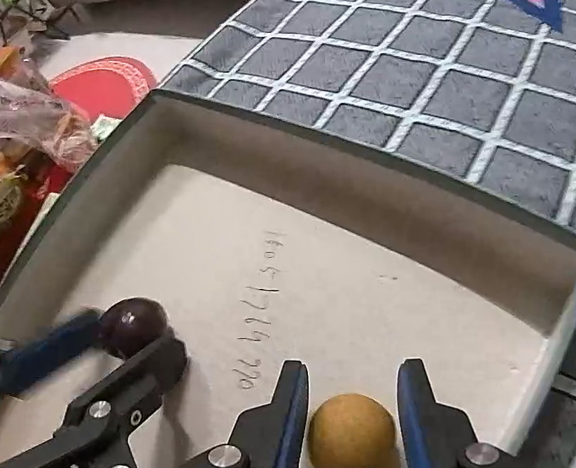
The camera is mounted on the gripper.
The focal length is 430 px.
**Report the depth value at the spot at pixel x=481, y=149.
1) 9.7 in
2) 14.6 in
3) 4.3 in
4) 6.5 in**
4

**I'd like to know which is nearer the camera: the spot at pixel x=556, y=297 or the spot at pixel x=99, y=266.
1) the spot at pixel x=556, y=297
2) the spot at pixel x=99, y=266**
1

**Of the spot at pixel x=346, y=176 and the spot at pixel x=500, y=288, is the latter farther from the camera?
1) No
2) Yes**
1

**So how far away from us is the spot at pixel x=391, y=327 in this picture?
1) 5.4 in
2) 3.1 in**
1

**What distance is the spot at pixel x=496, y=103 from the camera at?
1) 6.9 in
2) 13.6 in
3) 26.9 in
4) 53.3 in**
1

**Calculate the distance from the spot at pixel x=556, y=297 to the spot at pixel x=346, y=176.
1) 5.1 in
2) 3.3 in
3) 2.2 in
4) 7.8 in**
2

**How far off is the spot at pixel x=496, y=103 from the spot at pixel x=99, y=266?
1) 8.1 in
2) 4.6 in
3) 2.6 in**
1

